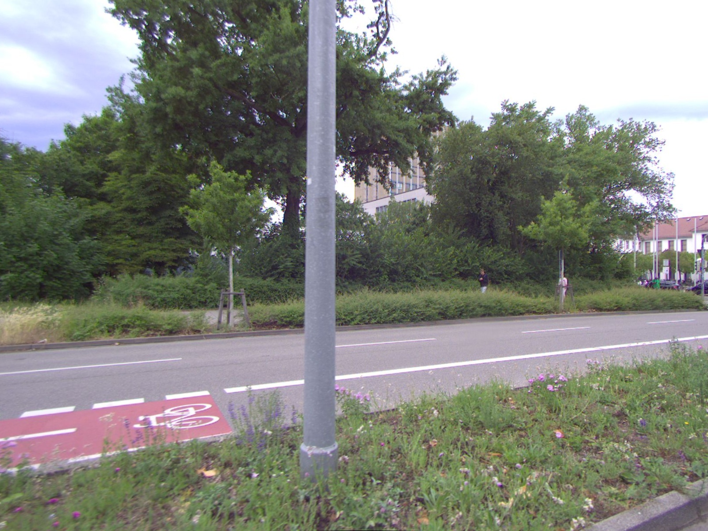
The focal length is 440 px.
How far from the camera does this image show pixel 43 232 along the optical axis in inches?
723

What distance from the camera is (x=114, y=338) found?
34.9 feet

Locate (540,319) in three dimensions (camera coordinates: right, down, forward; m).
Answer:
(6.47, 1.79, 14.80)

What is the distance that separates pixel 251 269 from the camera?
68.4 ft

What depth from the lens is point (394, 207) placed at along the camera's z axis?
6143cm

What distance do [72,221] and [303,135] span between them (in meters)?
23.9

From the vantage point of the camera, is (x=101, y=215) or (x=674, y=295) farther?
(x=101, y=215)

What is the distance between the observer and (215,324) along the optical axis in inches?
484

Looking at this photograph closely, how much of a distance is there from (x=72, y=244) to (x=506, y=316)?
62.8ft

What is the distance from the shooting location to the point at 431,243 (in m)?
25.1

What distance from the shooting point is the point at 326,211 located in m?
2.80

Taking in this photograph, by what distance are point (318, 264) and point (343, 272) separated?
19122mm

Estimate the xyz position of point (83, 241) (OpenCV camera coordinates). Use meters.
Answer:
(-12.41, -1.06, 20.48)

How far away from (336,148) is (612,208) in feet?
130

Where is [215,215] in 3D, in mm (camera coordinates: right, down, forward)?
(-3873, -1340, 12345)

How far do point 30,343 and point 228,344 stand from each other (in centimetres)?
433

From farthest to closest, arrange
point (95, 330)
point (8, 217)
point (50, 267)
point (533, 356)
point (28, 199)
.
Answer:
1. point (28, 199)
2. point (50, 267)
3. point (8, 217)
4. point (95, 330)
5. point (533, 356)

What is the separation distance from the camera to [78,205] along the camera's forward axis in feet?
85.7

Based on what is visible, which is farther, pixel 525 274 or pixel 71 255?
pixel 525 274

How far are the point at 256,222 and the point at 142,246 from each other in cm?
1521

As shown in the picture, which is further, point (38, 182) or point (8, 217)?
point (38, 182)

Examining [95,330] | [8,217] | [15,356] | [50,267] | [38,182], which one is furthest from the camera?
[38,182]

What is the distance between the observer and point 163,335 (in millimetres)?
11102
